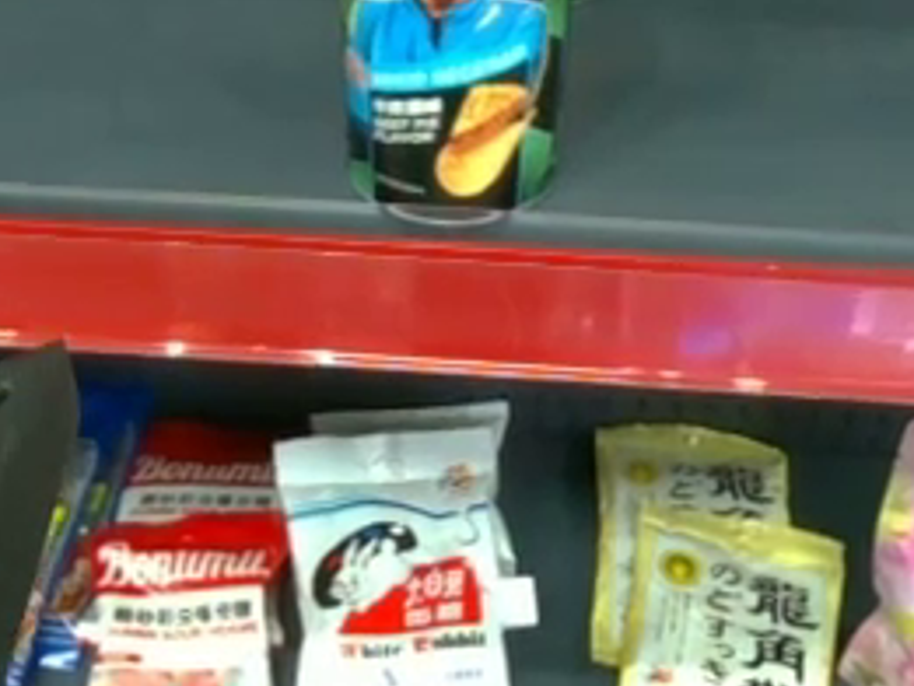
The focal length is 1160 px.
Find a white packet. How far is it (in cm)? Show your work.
Pixel: (383, 495)
Endpoints: (302, 611), (491, 599)
Size in the image = √((491 - 302)² + (611 - 599)²) = 189 px
Actual size ≈ 11.6 cm
Depth = focal length × actual size / size in the image = 1160 × 11.6 / 189 = 71.2 cm
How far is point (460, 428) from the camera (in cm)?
81.4
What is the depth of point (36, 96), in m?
0.401
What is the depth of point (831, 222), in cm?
35.3
